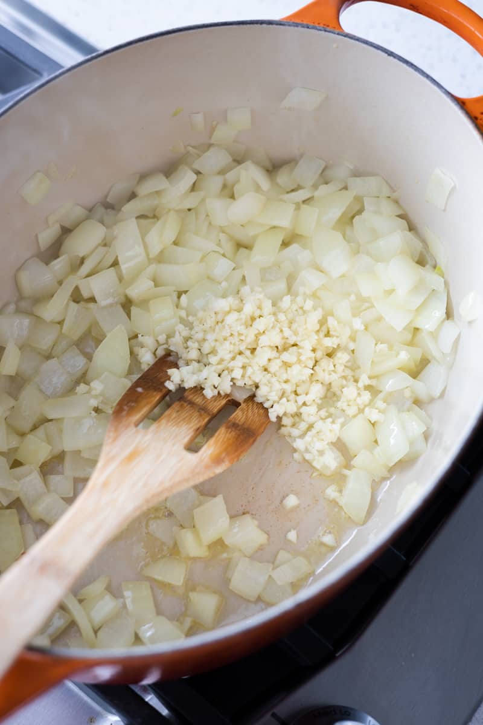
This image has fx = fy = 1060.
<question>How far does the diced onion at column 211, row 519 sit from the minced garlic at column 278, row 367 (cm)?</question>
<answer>about 7.0 centimeters</answer>
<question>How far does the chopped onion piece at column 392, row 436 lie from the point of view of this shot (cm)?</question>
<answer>about 44.3 centimeters</answer>
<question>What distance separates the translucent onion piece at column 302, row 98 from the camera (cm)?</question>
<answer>about 48.1 centimeters</answer>
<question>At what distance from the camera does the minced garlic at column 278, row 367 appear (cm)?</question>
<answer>about 45.1 centimeters</answer>
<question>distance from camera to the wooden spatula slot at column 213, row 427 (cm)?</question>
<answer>about 46.4 centimeters</answer>
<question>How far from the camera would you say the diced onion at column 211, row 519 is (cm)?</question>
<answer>about 43.9 centimeters</answer>
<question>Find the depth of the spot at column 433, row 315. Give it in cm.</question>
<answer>about 46.1 centimeters</answer>
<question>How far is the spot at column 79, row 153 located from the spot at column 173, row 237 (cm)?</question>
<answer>about 5.7 centimeters</answer>
